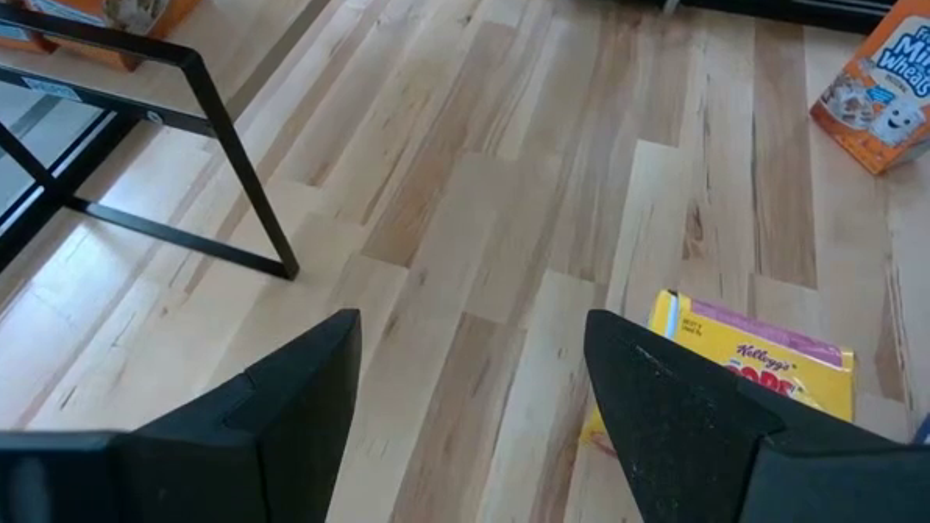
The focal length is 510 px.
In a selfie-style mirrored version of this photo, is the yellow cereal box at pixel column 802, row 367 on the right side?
no
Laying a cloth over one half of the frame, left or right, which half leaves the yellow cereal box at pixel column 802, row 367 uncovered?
left
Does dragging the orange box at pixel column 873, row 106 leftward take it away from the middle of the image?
no
